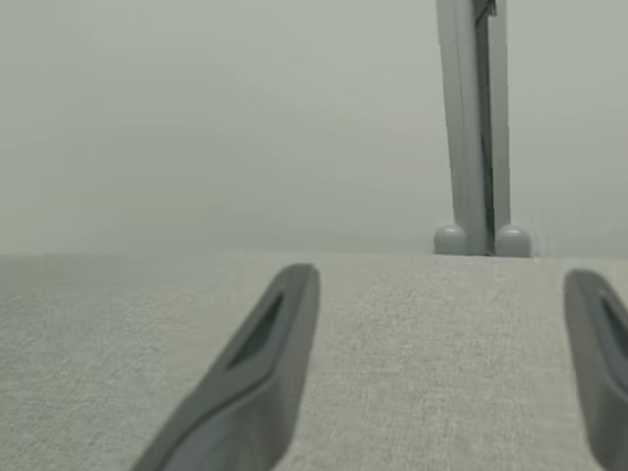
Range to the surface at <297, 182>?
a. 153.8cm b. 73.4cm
b
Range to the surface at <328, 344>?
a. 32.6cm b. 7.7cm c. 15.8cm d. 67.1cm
a
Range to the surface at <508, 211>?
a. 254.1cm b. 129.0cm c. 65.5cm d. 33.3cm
c
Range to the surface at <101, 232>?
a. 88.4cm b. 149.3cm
a
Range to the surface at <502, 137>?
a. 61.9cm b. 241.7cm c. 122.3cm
a
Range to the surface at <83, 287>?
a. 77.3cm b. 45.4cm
b
